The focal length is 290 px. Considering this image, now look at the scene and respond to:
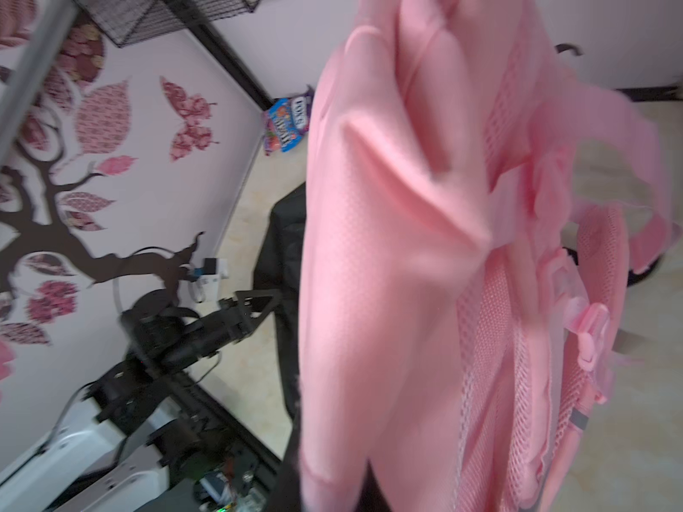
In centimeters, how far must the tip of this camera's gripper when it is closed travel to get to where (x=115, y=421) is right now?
41.2

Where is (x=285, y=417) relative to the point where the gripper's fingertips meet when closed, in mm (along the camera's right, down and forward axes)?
(-105, 233, 444)

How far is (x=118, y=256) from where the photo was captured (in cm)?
61.2

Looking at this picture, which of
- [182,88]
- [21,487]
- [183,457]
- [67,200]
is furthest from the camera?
[182,88]

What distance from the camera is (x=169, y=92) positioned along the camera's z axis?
62.8cm

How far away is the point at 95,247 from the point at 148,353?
1.159 ft

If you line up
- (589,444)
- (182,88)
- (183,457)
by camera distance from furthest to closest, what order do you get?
1. (182,88)
2. (183,457)
3. (589,444)

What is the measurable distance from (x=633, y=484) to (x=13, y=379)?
0.965m

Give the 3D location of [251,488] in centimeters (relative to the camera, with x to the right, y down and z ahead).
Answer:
(-2.1, 5.1, 6.7)

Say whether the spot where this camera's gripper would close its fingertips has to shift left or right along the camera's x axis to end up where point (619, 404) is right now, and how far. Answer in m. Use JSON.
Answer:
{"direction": "right", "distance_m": 0.333}

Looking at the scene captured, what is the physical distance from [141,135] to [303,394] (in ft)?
2.420

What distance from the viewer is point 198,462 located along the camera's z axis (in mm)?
482

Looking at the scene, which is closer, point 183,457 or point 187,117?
point 183,457

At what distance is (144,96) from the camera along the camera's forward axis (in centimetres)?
58.7

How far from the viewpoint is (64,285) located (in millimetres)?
543

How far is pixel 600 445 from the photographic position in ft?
1.217

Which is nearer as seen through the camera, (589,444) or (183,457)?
(589,444)

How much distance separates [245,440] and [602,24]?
0.855 meters

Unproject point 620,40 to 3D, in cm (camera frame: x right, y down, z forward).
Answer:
(39.3, -28.4, 42.6)

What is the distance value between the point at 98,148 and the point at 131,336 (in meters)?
0.409

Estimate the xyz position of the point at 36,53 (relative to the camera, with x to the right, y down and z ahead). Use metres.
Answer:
(-0.500, -0.309, 0.426)

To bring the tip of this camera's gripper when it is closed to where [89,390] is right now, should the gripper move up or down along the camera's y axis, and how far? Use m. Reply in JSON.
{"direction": "down", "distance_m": 0.118}

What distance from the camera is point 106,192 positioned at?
56.7cm

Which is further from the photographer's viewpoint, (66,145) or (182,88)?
(182,88)

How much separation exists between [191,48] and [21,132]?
38.2cm

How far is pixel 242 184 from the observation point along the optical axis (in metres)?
0.831

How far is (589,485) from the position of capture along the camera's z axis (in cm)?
36.6
